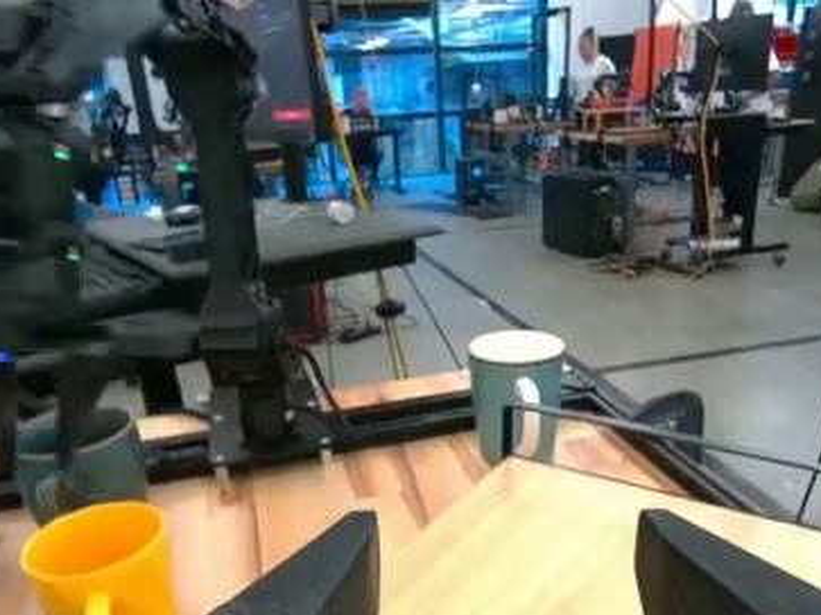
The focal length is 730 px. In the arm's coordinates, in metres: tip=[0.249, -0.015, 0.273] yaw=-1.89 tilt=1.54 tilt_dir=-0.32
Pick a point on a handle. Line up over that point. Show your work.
Handle: pixel (98, 609)
Going straight down, the gripper lands: below the picture
Gap right in the picture: about -0.227 m
Gap up in the picture: about 0.263 m
Picture right, in the arm's axes = (cos(yaw), sin(yaw)) = (cos(-1.89), sin(-1.89)) = (-0.314, -0.949)
Picture up, in the arm's axes = (-sin(yaw), cos(yaw)) = (0.949, -0.314)
Move = gap right * picture right + gap up * picture up = -0.227 * (-0.314, -0.949) + 0.263 * (0.949, -0.314) = (0.321, 0.133) m
New position = tip + move = (0.249, -0.015) + (0.321, 0.133) = (0.570, 0.118) m
Length of the move = sqrt(0.321^2 + 0.133^2) = 0.347 m
Lined up to begin with (within 0.02 m)? 0.347 >= 0.02, so no
